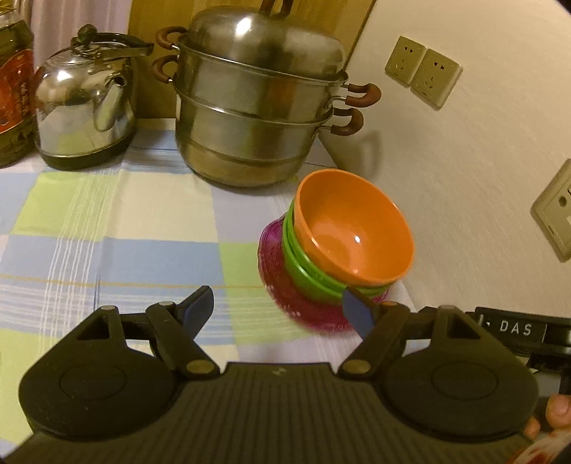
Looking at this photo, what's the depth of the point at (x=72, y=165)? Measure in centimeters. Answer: The camera is 36.7 centimeters from the point at (x=72, y=165).
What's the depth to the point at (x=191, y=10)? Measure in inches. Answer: 15.1 inches.
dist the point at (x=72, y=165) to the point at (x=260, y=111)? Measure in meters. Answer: Just about 0.356 meters.
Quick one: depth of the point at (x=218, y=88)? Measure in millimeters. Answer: It's roughly 327 millimeters from the lens.
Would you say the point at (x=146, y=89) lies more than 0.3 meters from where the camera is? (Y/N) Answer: Y.
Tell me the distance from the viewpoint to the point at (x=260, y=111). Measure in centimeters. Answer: It's 34.9 centimeters away.
